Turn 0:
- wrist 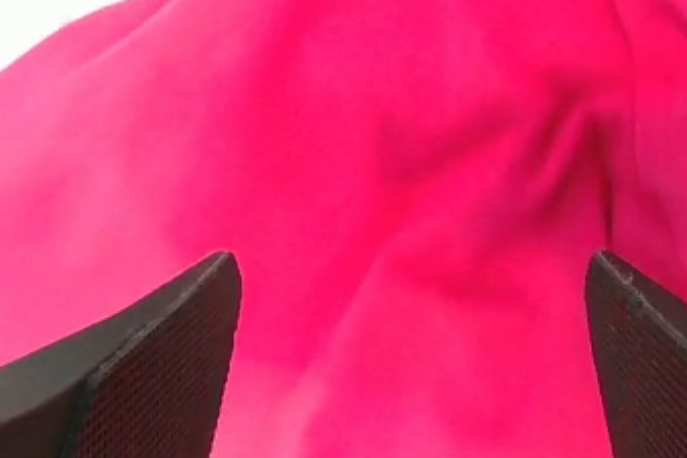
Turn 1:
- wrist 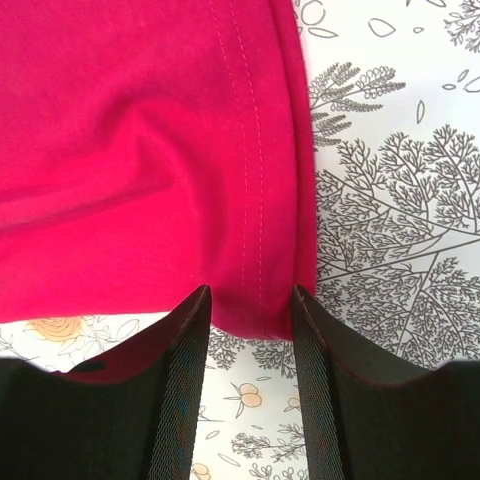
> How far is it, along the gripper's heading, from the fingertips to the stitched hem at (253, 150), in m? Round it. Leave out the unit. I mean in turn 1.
0.05
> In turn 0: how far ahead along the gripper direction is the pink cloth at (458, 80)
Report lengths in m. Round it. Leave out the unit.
0.06
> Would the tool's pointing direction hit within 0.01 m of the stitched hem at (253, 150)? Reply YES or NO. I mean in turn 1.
NO
